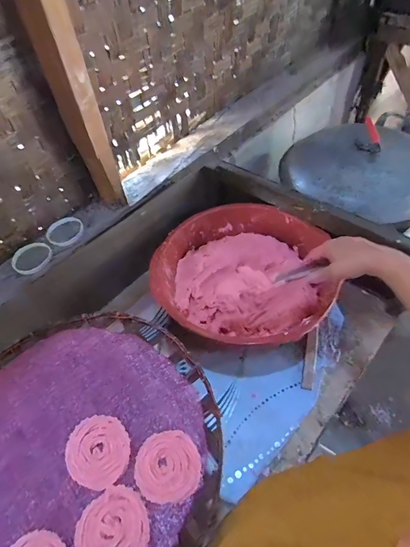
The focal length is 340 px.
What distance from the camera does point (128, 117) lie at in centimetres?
89.9

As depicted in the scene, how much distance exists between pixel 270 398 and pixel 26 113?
0.739m

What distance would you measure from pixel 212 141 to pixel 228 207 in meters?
0.309

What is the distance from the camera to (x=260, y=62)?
1.214 m

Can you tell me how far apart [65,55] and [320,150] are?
725 millimetres

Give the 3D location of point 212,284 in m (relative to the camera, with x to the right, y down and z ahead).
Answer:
(0.016, 0.026, 0.775)

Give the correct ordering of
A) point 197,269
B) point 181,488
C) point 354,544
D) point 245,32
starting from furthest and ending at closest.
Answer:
point 245,32, point 197,269, point 181,488, point 354,544

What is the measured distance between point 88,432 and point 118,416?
0.041 m

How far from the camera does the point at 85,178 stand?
2.807 ft

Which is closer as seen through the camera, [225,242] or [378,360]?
[225,242]

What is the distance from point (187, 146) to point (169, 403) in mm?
829

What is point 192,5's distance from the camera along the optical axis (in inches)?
34.88

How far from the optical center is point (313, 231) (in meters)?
0.765

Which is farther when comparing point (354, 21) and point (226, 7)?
point (354, 21)

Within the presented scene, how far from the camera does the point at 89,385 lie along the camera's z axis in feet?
1.609

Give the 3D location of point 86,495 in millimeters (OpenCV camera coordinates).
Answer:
(-141, 264, 409)

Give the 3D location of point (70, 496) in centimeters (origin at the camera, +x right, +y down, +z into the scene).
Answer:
(-16.0, 26.5, 40.9)

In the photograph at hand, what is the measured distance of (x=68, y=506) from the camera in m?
0.402

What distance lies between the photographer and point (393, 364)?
55.20 inches

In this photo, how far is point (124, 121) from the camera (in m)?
0.893

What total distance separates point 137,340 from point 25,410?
176 millimetres

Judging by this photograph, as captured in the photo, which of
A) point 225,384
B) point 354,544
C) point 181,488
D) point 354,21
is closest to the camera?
point 354,544

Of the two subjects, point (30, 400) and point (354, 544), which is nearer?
point (354, 544)
